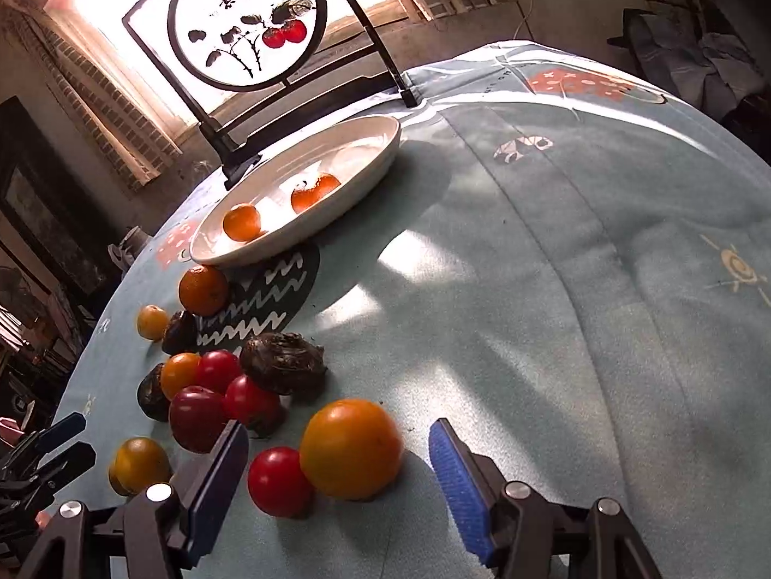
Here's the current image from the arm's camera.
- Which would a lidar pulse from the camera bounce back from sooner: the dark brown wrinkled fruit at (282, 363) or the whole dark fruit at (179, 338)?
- The dark brown wrinkled fruit
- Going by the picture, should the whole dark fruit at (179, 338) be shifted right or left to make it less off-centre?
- Right
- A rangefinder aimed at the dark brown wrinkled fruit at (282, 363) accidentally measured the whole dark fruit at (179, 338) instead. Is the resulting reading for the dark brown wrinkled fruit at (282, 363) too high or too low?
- Too high
